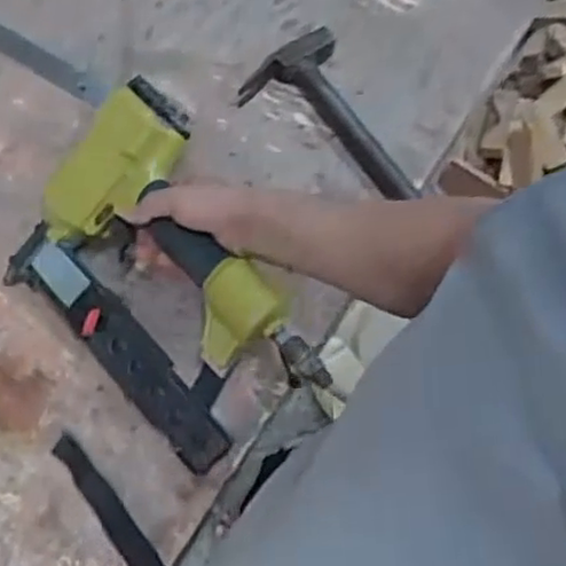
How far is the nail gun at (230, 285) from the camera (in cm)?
71.5
